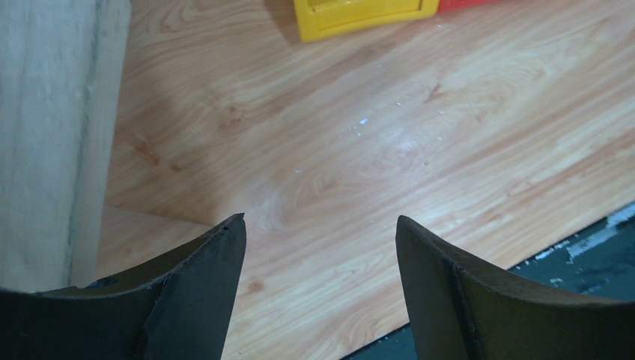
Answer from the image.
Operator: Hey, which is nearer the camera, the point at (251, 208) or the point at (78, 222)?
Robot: the point at (78, 222)
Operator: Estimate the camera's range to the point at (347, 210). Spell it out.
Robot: thirty-two centimetres
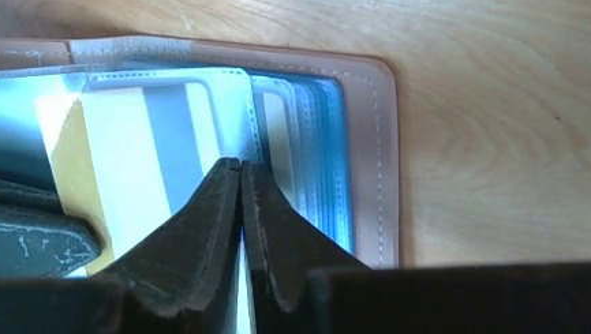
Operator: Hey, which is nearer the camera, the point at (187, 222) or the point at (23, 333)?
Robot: the point at (23, 333)
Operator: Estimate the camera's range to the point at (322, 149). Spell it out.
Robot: fifteen centimetres
